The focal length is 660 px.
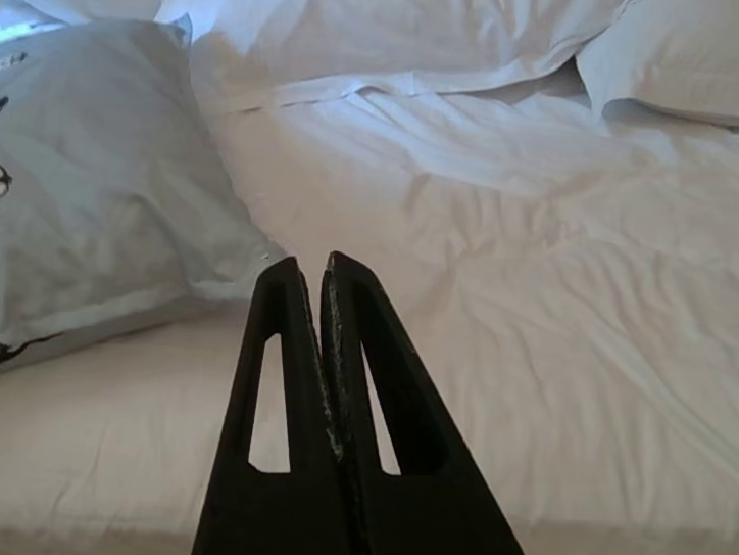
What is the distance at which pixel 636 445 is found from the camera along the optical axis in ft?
1.717

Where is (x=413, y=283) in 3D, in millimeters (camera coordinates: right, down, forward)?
(40, 6, 642)

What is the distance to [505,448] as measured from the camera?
507mm

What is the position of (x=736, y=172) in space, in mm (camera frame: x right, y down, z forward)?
(437, -126, 866)

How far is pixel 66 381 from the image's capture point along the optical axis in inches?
19.76

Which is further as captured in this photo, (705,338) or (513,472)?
(705,338)

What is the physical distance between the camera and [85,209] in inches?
18.55

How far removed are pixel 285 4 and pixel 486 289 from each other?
1.767 feet

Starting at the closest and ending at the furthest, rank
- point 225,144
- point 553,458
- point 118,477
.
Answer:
point 118,477 → point 553,458 → point 225,144

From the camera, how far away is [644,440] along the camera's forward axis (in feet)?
1.729

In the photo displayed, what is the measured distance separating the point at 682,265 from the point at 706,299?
54 mm

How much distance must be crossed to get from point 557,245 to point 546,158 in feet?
0.632

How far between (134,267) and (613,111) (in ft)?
2.455

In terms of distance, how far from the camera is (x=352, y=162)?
829 millimetres

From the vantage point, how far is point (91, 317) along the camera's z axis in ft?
1.547

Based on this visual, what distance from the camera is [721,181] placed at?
33.27 inches

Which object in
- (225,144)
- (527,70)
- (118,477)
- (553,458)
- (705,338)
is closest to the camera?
(118,477)

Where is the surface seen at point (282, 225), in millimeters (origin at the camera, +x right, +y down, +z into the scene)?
(-96, -56, 706)

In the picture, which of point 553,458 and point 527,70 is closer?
point 553,458

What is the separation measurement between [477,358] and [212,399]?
0.735 ft

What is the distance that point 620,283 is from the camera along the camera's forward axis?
0.671 m

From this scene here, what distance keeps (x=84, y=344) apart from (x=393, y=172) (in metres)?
0.433

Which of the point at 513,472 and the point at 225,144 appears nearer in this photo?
the point at 513,472
